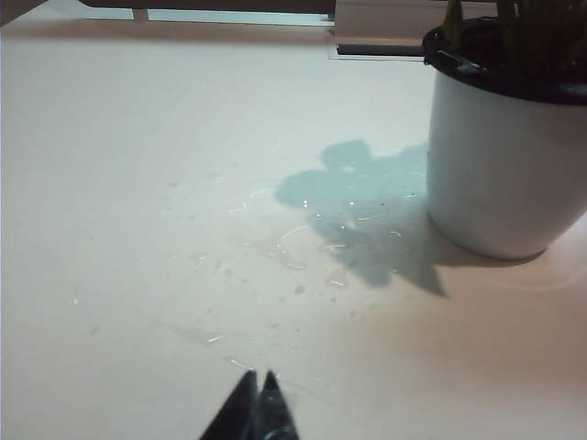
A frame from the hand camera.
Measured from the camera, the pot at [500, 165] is 23.4 cm away.
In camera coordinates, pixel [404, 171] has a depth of 37.9 cm.
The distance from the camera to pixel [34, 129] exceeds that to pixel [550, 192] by 17.6 cm.
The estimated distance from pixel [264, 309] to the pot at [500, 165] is 16.0 cm.
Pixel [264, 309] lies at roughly 25.5 cm from the camera.
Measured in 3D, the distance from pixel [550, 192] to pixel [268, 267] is 17.6 cm.
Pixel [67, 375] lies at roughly 21.9 cm from the camera.
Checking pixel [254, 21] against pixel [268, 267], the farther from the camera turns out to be pixel [254, 21].
